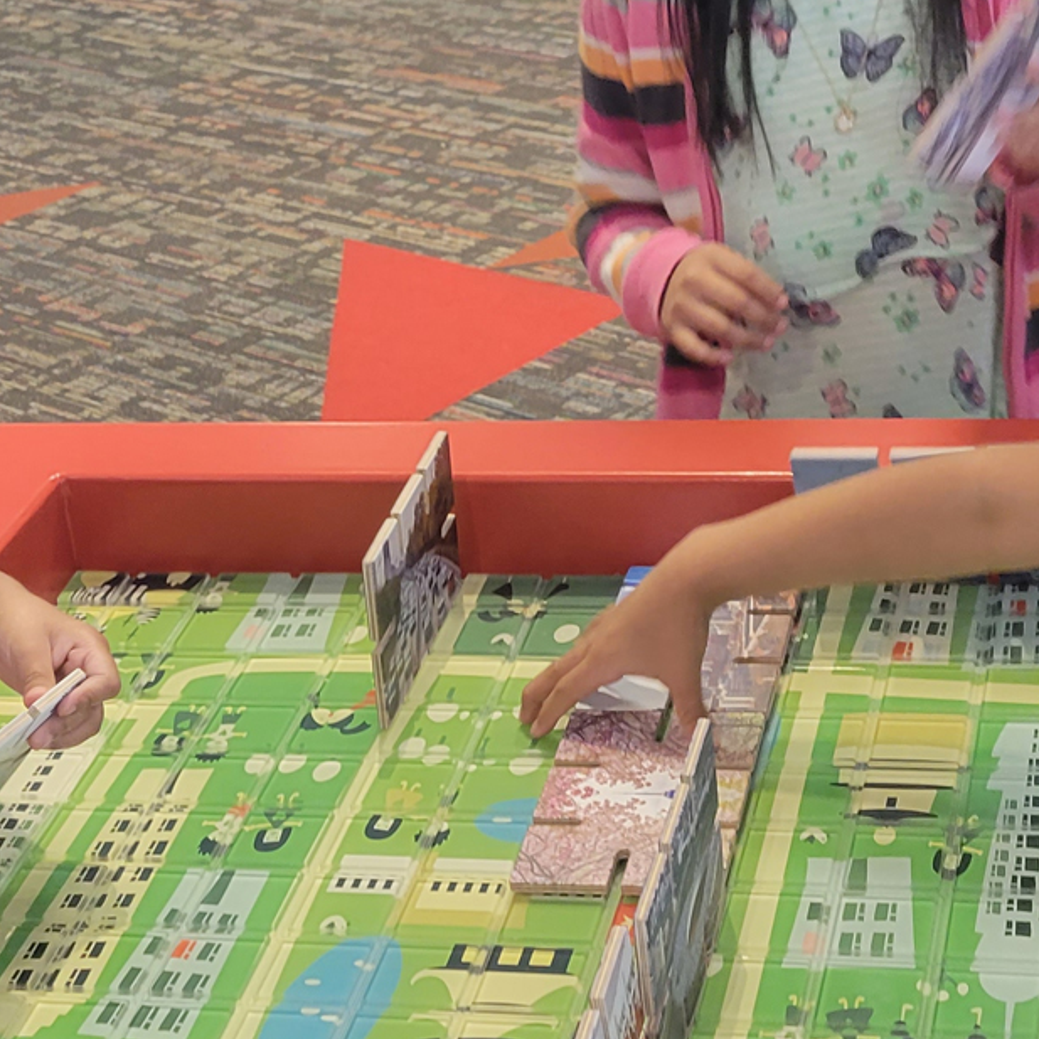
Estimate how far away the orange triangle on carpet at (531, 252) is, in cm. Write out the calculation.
Edges: (494, 263), (574, 247)
Physical size ~ 9.5 cm
Size in the image = sqrt((574 - 494)**2 + (263 - 247)**2) = 82 px
Focal length ~ 2310 px
Distance from the camera = focal length * physical size / size in the image = 2310 * 9.5 / 82 = 267.6 cm
